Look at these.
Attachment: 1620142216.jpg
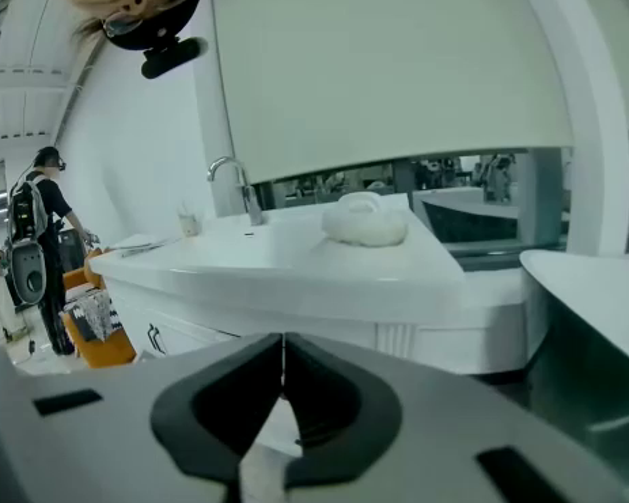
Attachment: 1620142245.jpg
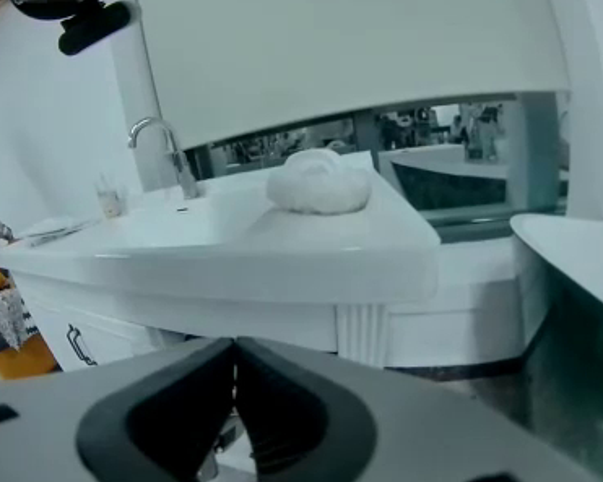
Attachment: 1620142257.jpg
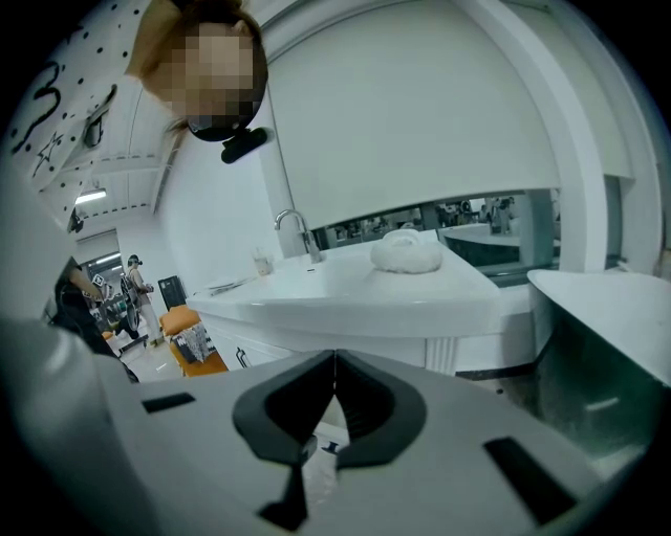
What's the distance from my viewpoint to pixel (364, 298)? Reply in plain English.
Relative to the camera, pixel (364, 298) sits at a depth of 18.9 centimetres.
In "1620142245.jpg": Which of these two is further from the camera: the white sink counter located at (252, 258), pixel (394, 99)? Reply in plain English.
Out of the white sink counter located at (252, 258) and pixel (394, 99), the one further from the camera is pixel (394, 99).
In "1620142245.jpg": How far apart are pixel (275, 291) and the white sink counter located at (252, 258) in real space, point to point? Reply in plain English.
Pixel (275, 291) and the white sink counter located at (252, 258) are 3.4 centimetres apart.
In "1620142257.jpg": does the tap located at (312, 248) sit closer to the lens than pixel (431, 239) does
No.
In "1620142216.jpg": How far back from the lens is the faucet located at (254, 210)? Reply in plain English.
The depth of the faucet located at (254, 210) is 66.0 centimetres.
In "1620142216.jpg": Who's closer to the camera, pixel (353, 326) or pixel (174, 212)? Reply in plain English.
Comparing pixel (353, 326) and pixel (174, 212), the smaller distance from the camera belongs to pixel (353, 326).
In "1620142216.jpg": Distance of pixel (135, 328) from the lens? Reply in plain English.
Measured from the camera, pixel (135, 328) is 55.6 centimetres away.
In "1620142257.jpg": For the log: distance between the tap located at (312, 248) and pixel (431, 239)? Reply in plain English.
The distance separating the tap located at (312, 248) and pixel (431, 239) is roughly 46.3 centimetres.
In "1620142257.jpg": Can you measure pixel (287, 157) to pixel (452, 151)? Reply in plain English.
The actual distance between pixel (287, 157) and pixel (452, 151) is close to 92.6 centimetres.
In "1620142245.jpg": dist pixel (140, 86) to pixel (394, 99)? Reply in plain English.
Measured point to point, pixel (140, 86) and pixel (394, 99) are 92.4 centimetres apart.
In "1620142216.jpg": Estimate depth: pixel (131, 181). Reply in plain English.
Along the camera's viewing axis, pixel (131, 181) is 99.9 centimetres out.
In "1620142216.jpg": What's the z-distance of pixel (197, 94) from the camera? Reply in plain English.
The depth at pixel (197, 94) is 67.9 centimetres.
